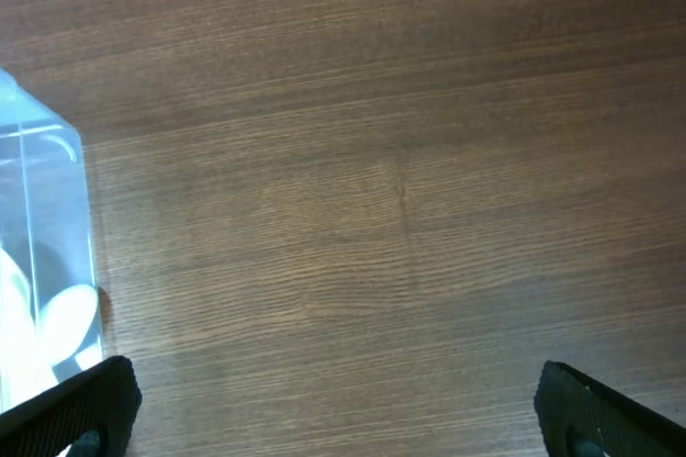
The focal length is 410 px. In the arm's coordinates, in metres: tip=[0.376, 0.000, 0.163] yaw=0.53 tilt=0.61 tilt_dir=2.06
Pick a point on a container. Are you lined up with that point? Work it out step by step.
Container: pixel (15, 311)
Where the gripper would land if lowered vertically: (329, 331)
Gap right in the picture ~ -0.187 m
Gap up in the picture ~ 0.012 m
Picture right, in the arm's axes = (cos(yaw), sin(yaw)) = (cos(0.53), sin(0.53)) = (0.863, 0.506)
Picture up, in the arm's axes = (-sin(yaw), cos(yaw)) = (-0.506, 0.863)
Move = gap right * picture right + gap up * picture up = -0.187 * (0.863, 0.506) + 0.012 * (-0.506, 0.863) = (-0.167, -0.084) m
Target = tip + move = (0.376, 0.000) + (-0.167, -0.084) = (0.209, -0.084) m
Length of the move = sqrt((-0.167)**2 + (-0.084)**2) = 0.187 m
Lined up (within 0.02 m)? 0.187 >= 0.02, so no
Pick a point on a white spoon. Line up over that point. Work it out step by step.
White spoon: pixel (69, 311)
Where the gripper would land if lowered vertically: (329, 331)
Gap right in the picture ~ -0.162 m
Gap up in the picture ~ 0.013 m
Picture right, in the arm's axes = (cos(yaw), sin(yaw)) = (cos(0.53), sin(0.53)) = (0.863, 0.506)
Picture up, in the arm's axes = (-sin(yaw), cos(yaw)) = (-0.506, 0.863)
Move = gap right * picture right + gap up * picture up = -0.162 * (0.863, 0.506) + 0.013 * (-0.506, 0.863) = (-0.146, -0.071) m
Target = tip + move = (0.376, 0.000) + (-0.146, -0.071) = (0.230, -0.071) m
Length of the move = sqrt((-0.146)**2 + (-0.071)**2) = 0.162 m
Lined up before moving (within 0.02 m)? 0.162 >= 0.02, so no
